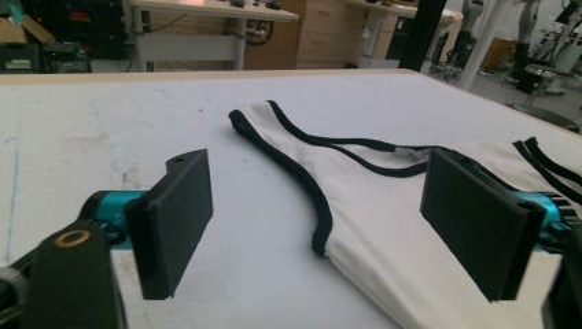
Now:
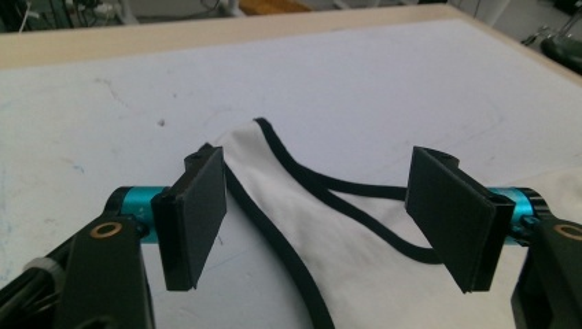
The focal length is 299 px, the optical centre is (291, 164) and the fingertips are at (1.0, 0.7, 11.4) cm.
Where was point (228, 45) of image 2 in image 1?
[244, 78]
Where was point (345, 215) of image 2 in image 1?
[327, 147]
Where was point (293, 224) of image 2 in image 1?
[293, 151]
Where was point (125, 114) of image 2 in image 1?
[175, 105]
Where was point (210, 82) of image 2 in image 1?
[232, 93]
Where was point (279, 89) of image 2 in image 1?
[281, 96]
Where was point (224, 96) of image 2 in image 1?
[243, 98]
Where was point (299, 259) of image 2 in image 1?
[298, 161]
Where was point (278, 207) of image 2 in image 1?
[282, 144]
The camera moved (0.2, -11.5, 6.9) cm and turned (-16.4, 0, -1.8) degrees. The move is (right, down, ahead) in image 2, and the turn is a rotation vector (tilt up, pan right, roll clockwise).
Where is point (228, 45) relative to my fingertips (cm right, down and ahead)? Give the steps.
Same point in image 1: (244, 78)
Lens distortion: small
With the camera's turn undone = (244, 78) rotated by (16.4, 0, 1.8) degrees = (242, -28)
Shift in y = -28 - 45 = -73 px
Pixels from centre = -28 - 164 = -192 px
Depth = (focal length * move down - pixels from centre * move ahead) / shift = (299 * (-11.5) - (-192) * 6.9) / (-73) = (-3438.5 - (-1324.8)) / (-73) = -2113.7 / (-73) = 29.0 cm
Right of the camera = (x - centre x) * depth / focal length = (228 - 291) * 29.0 / 299 = -6.1 cm
Down from the camera = (y - centre y) * depth / focal length = (45 - 164) * 29.0 / 299 = -11.5 cm
Offset = (right, down, depth) - fingertips = (-6.1, -11.5, 29.0) - (1.0, 0.7, 11.4) = (-7.1, -12.2, 17.6) cm
Would the fingertips close on that exact spot? no
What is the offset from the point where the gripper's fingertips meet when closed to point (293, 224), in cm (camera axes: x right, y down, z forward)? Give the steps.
Same point in image 1: (293, 151)
Lens distortion: small
With the camera's turn undone = (293, 151) rotated by (16.4, 0, 1.8) degrees = (295, 62)
Shift in y = 62 - 224 = -162 px
Pixels from centre = 62 - 164 = -102 px
Depth = (focal length * move down - pixels from centre * move ahead) / shift = (299 * (-11.5) - (-102) * 6.9) / (-162) = (-3438.5 - (-703.8)) / (-162) = -2734.7 / (-162) = 16.9 cm
Right of the camera = (x - centre x) * depth / focal length = (293 - 291) * 16.9 / 299 = 0.1 cm
Down from the camera = (y - centre y) * depth / focal length = (224 - 164) * 16.9 / 299 = 3.4 cm
Offset = (right, down, depth) - fingertips = (0.1, 3.4, 16.9) - (1.0, 0.7, 11.4) = (-0.9, 2.7, 5.5) cm
Would the fingertips close on that exact spot? no
